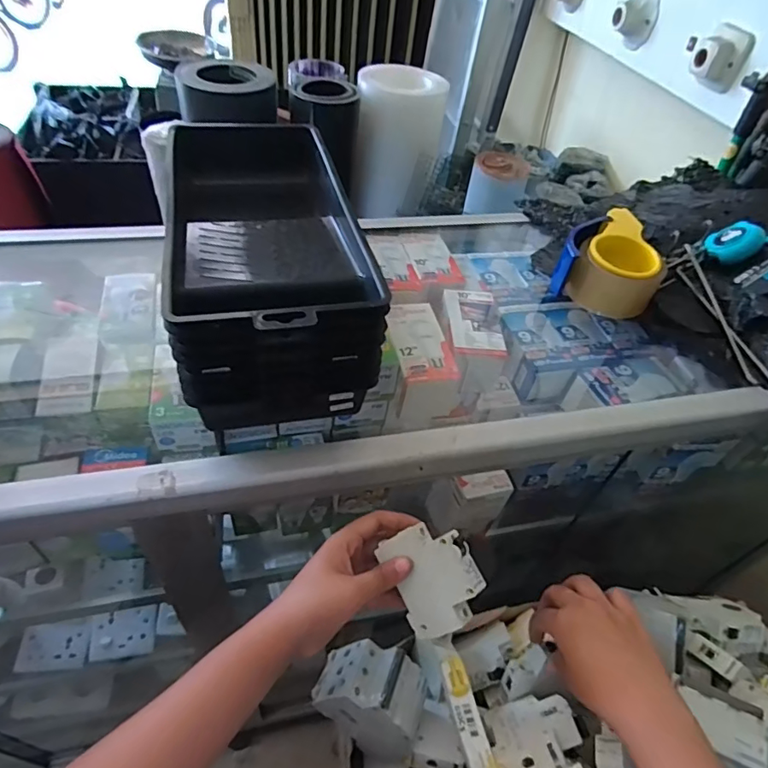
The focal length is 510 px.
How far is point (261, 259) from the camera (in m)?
0.42
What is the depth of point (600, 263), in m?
0.59
